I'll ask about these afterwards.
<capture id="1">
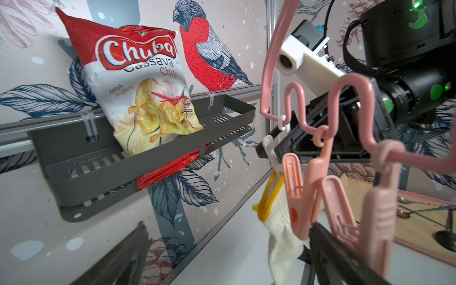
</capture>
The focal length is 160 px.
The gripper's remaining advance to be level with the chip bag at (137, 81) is 196 mm.
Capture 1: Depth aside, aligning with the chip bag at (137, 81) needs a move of 137 mm to the left and 51 mm up.
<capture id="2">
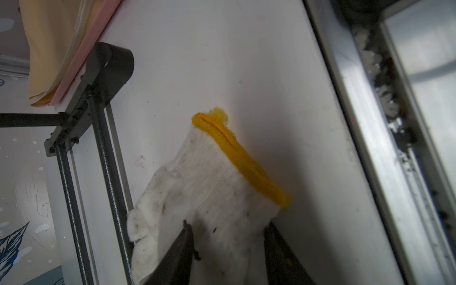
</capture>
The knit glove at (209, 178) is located 31 mm from the end effector's fingertips.
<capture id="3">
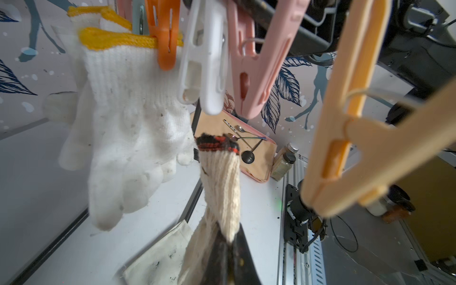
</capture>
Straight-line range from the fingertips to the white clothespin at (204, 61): 87 mm.
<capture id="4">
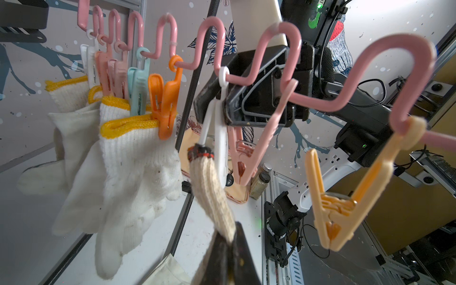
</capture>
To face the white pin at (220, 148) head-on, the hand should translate 4 mm to the left and 35 mm up.
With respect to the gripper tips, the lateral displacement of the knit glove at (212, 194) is 7 mm to the left.
